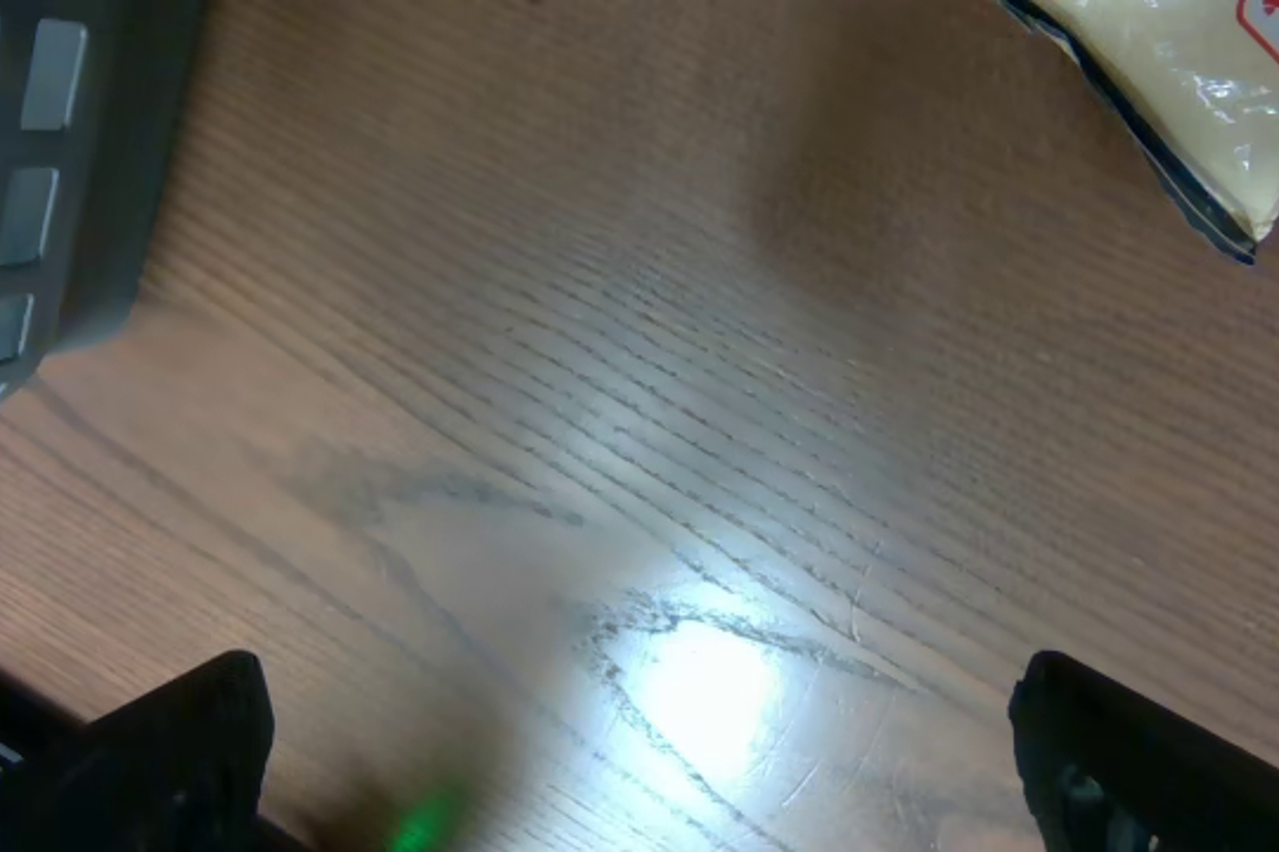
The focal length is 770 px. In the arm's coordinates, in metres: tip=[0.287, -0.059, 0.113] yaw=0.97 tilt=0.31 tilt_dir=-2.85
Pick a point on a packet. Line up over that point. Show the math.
Packet: at (1239, 81)
Spot straight below the gripper: (739, 434)
Offset right in the image ≈ 0.087 m
Offset up in the image ≈ 0.082 m
Image right, in the arm's axes = (cos(yaw), sin(yaw)) = (cos(0.97), sin(0.97)) = (0.565, 0.825)
Image up, in the arm's axes = (-sin(yaw), cos(yaw)) = (-0.825, 0.565)
Move = offset right · image right + offset up · image up = 0.087 · (0.565, 0.825) + 0.082 · (-0.825, 0.565) = (-0.018, 0.118) m
New position = tip + move = (0.287, -0.059) + (-0.018, 0.118) = (0.269, 0.059) m
Distance to move = √((-0.018)² + 0.118²) = 0.119 m
Already lined up (within 0.02 m)? 0.119 ≥ 0.02, so no
